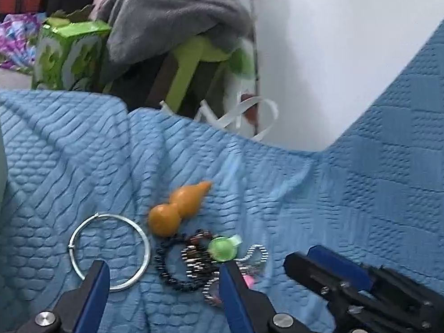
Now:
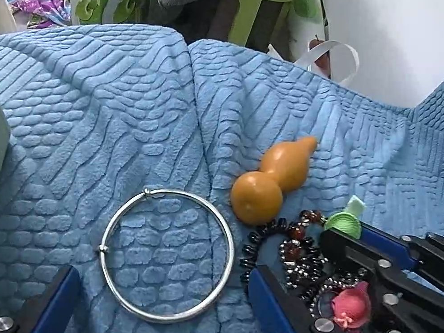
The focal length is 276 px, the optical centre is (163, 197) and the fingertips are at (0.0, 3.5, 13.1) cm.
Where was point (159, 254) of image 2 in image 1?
[104, 252]
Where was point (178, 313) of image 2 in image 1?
[115, 286]
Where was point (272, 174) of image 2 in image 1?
[174, 206]
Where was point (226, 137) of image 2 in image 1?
[146, 183]
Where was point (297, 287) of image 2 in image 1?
[195, 276]
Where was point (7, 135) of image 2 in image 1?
[7, 174]
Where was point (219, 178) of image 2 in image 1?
[141, 208]
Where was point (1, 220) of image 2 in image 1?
[4, 230]
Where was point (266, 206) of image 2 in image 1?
[169, 225]
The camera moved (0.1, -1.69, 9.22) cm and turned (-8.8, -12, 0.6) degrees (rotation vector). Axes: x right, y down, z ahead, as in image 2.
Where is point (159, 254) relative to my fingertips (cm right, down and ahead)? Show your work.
Same point in image 1: (104, 252)
Lens distortion: small
Without the rotation = (104, 252) rotated by (8.8, 12, -0.6) degrees = (164, 208)
Disparity in y = 208 - 254 = -46 px
Pixels from centre = 208 - 197 = 11 px
Depth = (focal length * move down - pixels from centre * move ahead) / disparity = (276 * (-1.69) - 11 * 9.22) / (-46) = (-466.44 - 101.42) / (-46) = -567.86 / (-46) = 12.3 cm
Right of the camera = (x - centre x) * depth / focal length = (159 - 163) * 12.3 / 276 = -0.2 cm
Down from the camera = (y - centre y) * depth / focal length = (254 - 197) * 12.3 / 276 = 2.5 cm
From the fingertips = (right, down, depth) - fingertips = (-0.2, 2.5, 12.3) - (0.0, 3.5, 13.1) = (-0.2, -1.0, -0.8) cm
Is that point where the fingertips would close? maybe
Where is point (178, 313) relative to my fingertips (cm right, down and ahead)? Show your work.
Same point in image 1: (115, 286)
Lens distortion: small
Without the rotation = (115, 286) rotated by (8.8, 12, -0.6) degrees = (175, 240)
Disparity in y = 240 - 313 = -73 px
Pixels from centre = 240 - 197 = 43 px
Depth = (focal length * move down - pixels from centre * move ahead) / disparity = (276 * (-1.69) - 43 * 9.22) / (-73) = (-466.44 - 396.46) / (-73) = -862.9 / (-73) = 11.8 cm
Right of the camera ≈ 0.7 cm
Down from the camera ≈ 5.3 cm
From the fingertips = (right, down, depth) - fingertips = (0.7, 5.3, 11.8) - (0.0, 3.5, 13.1) = (0.7, 1.8, -1.3) cm
Is that point where the fingertips would close? maybe
